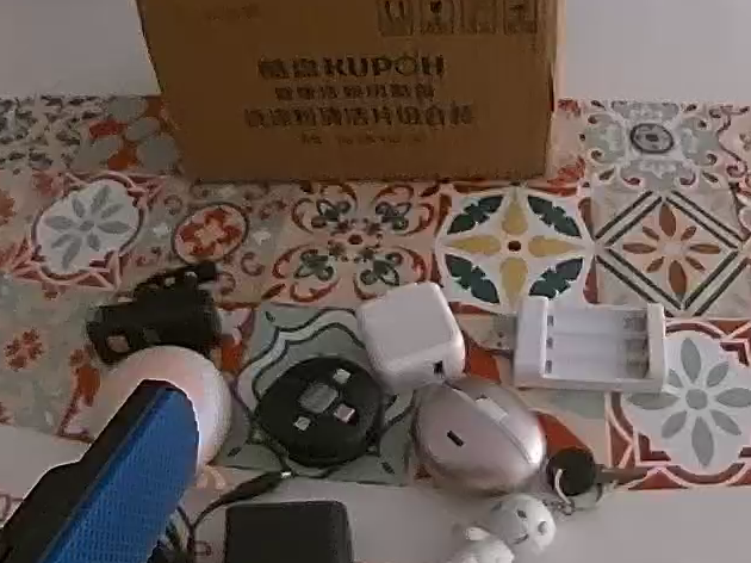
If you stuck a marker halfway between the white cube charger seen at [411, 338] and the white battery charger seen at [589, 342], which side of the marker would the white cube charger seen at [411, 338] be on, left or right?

left

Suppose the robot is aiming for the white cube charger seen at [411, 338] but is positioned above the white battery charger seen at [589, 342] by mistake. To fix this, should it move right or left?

left

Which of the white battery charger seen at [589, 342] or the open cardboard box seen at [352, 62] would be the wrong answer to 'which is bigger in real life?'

the white battery charger

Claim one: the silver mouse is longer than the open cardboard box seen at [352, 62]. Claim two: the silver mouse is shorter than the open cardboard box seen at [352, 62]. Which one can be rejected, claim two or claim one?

claim one

